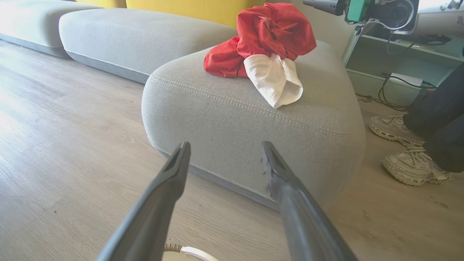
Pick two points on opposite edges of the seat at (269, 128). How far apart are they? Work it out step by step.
Actual span ≈ 56.7 cm
Edge pixels: (148, 139), (363, 121)
Span in the image = sqrt((363 - 148)^2 + (139 - 121)^2) = 216 px
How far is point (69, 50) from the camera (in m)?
1.15
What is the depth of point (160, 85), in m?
0.44
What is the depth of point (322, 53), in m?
0.69
